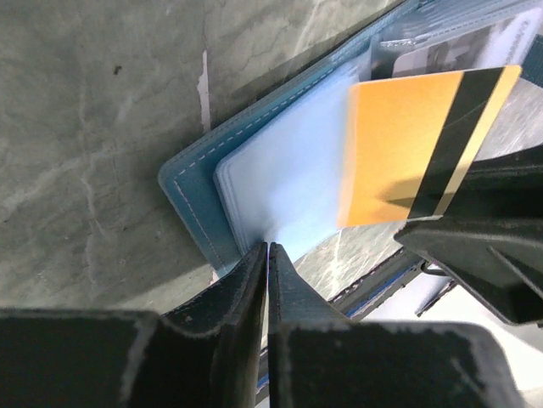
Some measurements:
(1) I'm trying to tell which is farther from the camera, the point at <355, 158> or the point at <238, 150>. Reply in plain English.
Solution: Between the point at <355, 158> and the point at <238, 150>, the object deeper in the scene is the point at <355, 158>.
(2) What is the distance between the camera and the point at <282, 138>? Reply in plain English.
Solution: The camera is separated from the point at <282, 138> by 10.8 centimeters.
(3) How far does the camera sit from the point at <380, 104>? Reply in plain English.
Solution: The point at <380, 104> lies at roughly 11.7 centimeters from the camera.
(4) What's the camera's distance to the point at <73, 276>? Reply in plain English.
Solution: Relative to the camera, the point at <73, 276> sits at a depth of 10.3 centimeters.
